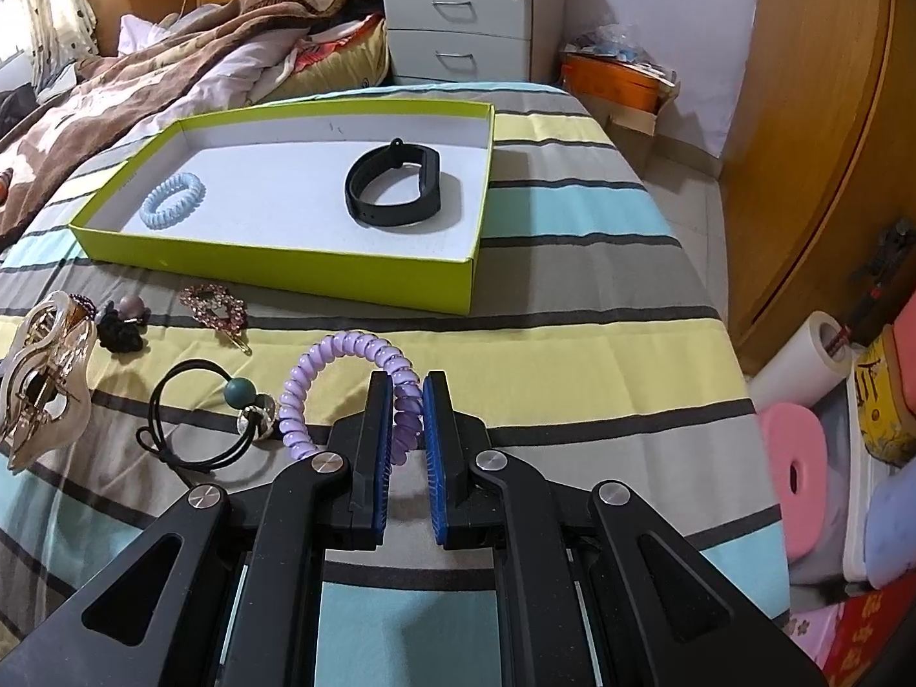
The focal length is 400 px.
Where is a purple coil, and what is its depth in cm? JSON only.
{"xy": [361, 345], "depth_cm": 13.5}
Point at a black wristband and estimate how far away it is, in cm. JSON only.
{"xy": [400, 152], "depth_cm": 23.9}
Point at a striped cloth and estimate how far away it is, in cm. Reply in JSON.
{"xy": [591, 353], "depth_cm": 15.1}
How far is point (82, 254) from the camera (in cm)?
23.5
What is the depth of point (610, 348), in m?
0.15
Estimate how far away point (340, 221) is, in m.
0.22
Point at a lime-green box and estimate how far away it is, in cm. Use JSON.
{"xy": [271, 222], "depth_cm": 22.4}
